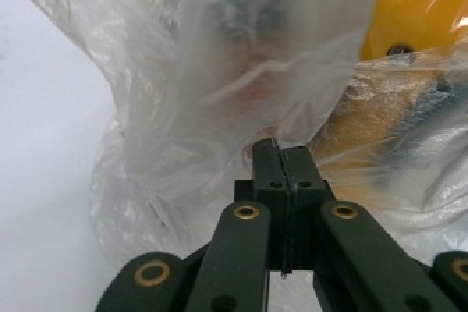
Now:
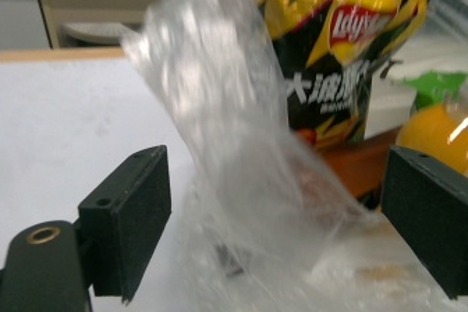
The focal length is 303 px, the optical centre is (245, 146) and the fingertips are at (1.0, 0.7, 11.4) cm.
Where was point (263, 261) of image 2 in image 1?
[198, 214]
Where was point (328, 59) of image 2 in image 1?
out of view
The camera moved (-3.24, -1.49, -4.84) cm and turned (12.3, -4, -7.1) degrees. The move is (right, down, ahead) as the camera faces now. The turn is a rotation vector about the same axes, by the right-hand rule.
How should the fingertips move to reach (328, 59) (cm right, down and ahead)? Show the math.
Match in image 1: out of view, so can't triangulate
Depth by eye: about 19.9 cm
Right of the camera = (x - centre x) * depth / focal length = (328 - 245) * 19.9 / 303 = 5.5 cm
Down from the camera = (y - centre y) * depth / focal length = (59 - 146) * 19.9 / 303 = -5.7 cm
Offset = (right, down, depth) - fingertips = (5.5, -5.7, 19.9) - (1.0, 0.7, 11.4) = (4.5, -6.4, 8.5) cm
Would the fingertips close on that exact spot? no
